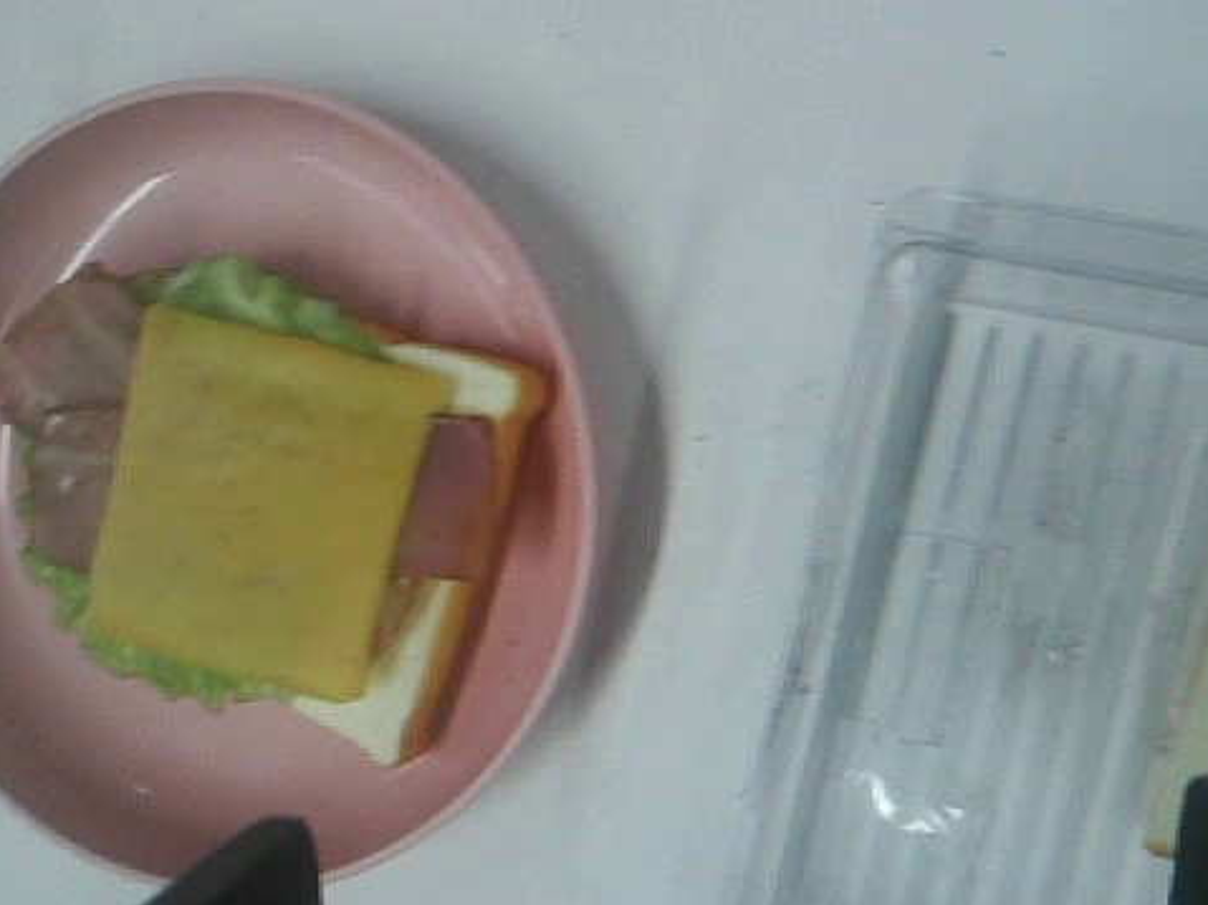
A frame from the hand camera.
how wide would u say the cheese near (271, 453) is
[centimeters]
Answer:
About 7.6 centimeters, judging by the image.
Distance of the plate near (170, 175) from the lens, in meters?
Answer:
I'd say 0.344 meters.
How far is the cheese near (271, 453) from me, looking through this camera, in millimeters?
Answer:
319 millimeters or so.
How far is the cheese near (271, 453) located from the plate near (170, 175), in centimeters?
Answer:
It's about 8.8 centimeters.
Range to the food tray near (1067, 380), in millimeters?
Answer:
312 millimeters.
